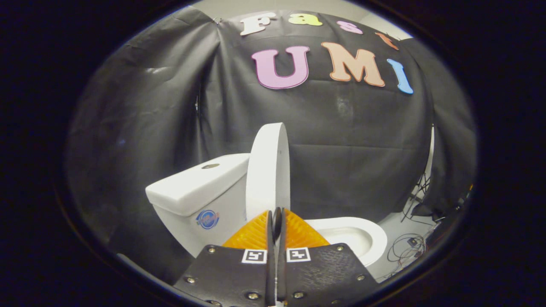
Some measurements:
The depth of the spot at pixel (201, 95) is 22 in.
In terms of distance to the camera, between the tank at pixel (200, 192) and the open bowl at pixel (362, 235) the larger belongs to the open bowl.
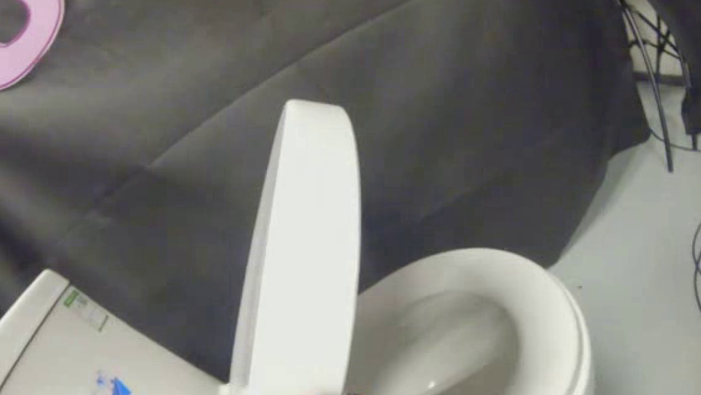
The depth of the pale grey floor at pixel (648, 311) is 24 in.
In terms of distance to the camera, between the spot at pixel (675, 225) and the spot at pixel (338, 320) the larger belongs to the spot at pixel (675, 225).
